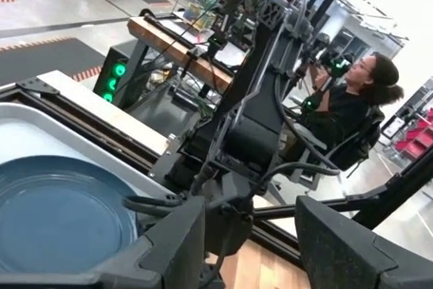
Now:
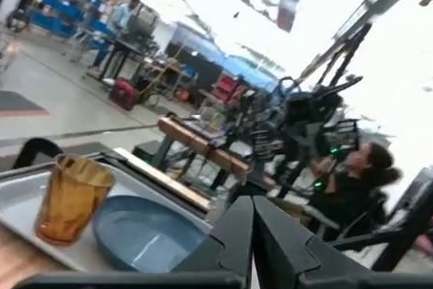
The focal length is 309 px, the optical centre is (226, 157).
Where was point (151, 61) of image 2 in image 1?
out of view
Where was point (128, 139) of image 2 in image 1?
[109, 35]
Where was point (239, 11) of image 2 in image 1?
out of view
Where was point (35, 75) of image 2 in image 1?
out of view
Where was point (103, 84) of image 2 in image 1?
out of view
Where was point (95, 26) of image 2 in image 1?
out of view
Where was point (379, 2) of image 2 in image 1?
out of view
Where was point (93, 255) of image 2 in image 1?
out of view
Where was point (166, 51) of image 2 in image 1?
out of view
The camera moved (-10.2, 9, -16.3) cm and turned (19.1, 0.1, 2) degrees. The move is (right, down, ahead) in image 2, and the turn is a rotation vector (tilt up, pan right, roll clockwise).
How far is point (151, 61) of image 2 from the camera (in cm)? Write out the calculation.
In image 1: out of view, so can't triangulate
Estimated depth ≈ 550.7 cm
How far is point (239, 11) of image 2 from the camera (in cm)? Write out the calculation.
In image 1: out of view, so can't triangulate
Estimated depth ≈ 533.2 cm
